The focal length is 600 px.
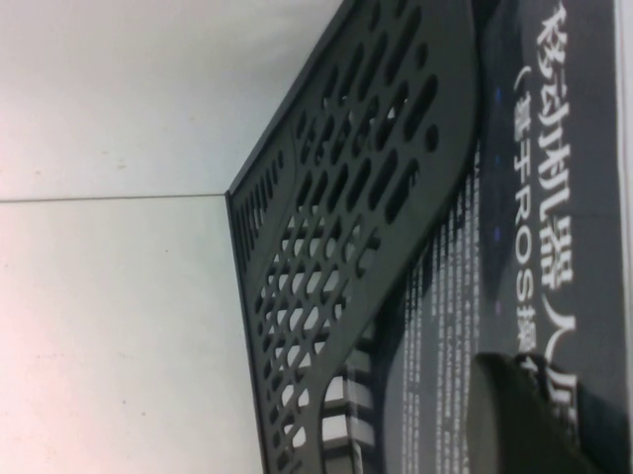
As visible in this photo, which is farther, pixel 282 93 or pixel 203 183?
pixel 203 183

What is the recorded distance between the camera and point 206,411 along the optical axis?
399mm

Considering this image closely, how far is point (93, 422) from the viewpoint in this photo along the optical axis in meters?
0.373

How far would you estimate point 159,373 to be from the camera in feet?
1.301

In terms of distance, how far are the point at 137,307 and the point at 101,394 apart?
60mm

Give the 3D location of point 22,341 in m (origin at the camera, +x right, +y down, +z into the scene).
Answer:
(-0.180, 0.060, 0.374)

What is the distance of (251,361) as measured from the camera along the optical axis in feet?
1.333

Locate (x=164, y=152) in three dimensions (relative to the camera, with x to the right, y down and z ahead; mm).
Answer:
(-94, -59, 380)

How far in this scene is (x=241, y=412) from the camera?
0.407 meters

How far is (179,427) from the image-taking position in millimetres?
390

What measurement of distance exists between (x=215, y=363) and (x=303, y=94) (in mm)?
204

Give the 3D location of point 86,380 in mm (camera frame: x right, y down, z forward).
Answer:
(-143, 86, 380)

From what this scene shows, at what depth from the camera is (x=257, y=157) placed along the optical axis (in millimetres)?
374

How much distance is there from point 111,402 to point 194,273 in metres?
0.102

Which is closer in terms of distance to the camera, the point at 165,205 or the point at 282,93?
the point at 282,93

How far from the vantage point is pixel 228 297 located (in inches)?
16.92

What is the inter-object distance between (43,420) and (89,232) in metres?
0.124

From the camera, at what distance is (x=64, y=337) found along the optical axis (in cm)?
38.3

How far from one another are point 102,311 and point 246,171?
0.437ft

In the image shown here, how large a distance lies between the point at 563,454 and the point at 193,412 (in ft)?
1.144
